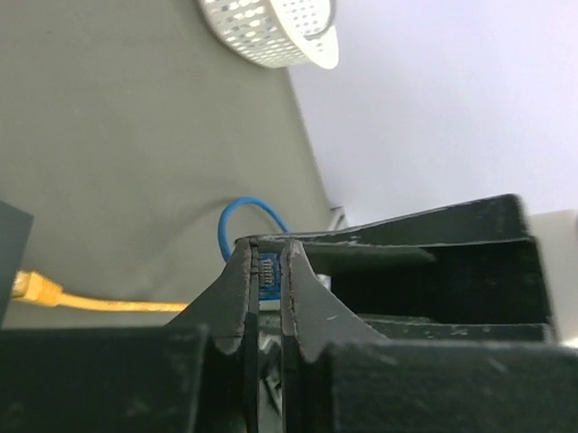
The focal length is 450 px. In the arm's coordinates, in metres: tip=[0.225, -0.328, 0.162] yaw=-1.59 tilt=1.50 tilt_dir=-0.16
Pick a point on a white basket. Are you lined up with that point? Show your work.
White basket: pixel (266, 3)
Where the gripper would land if lowered vertically: (8, 305)
Error right in the image ≈ 0.112 m
Error up in the image ≈ 0.309 m
Image right, in the arm's axes = (cos(yaw), sin(yaw)) = (cos(-1.59), sin(-1.59)) = (-0.019, -1.000)
Image up, in the arm's axes = (-sin(yaw), cos(yaw)) = (1.000, -0.019)
Move = error right × image right + error up × image up = 0.112 × (-0.019, -1.000) + 0.309 × (1.000, -0.019) = (0.307, -0.118) m
Target = tip + move = (0.225, -0.328) + (0.307, -0.118) = (0.532, -0.446) m
Length of the move = √(0.307² + (-0.118)²) = 0.329 m
Lined up (within 0.02 m)? 0.329 ≥ 0.02, so no
